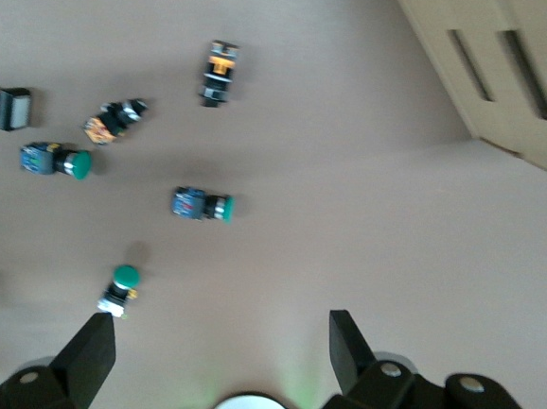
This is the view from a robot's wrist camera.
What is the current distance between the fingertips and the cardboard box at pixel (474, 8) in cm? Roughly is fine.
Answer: 32 centimeters
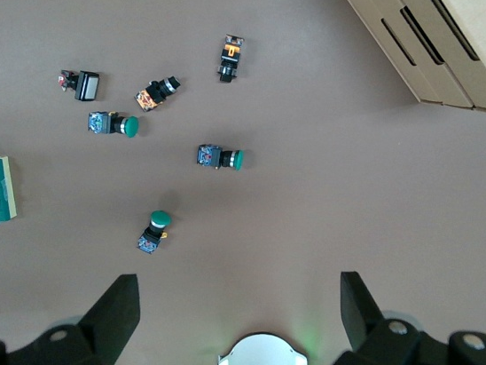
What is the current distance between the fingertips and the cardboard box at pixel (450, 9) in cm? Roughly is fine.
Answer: 34 centimeters
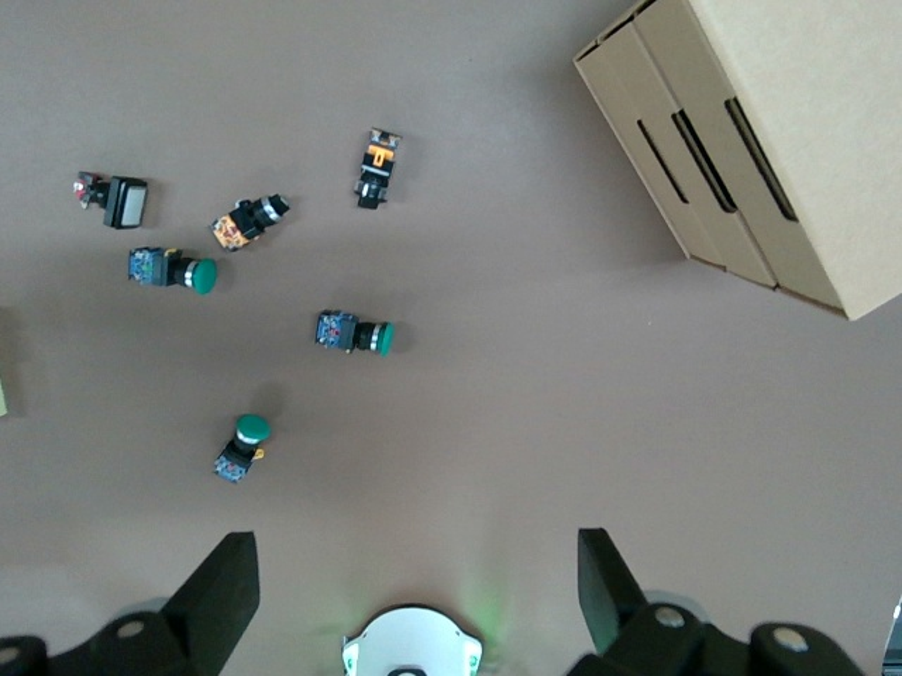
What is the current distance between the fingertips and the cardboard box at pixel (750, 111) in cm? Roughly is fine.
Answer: 30 centimeters
